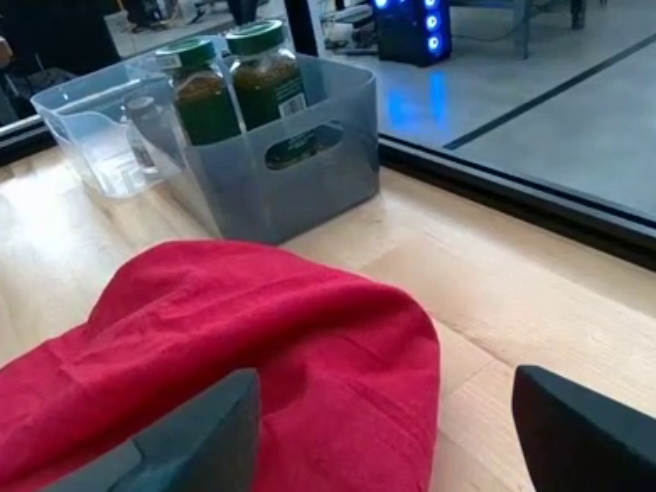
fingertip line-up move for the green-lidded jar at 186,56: left: 129 mm, then up: 85 mm
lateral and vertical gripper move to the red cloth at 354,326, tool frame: left: 5 mm, then down: 30 mm
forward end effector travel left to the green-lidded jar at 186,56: 357 mm
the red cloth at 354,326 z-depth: 217 mm
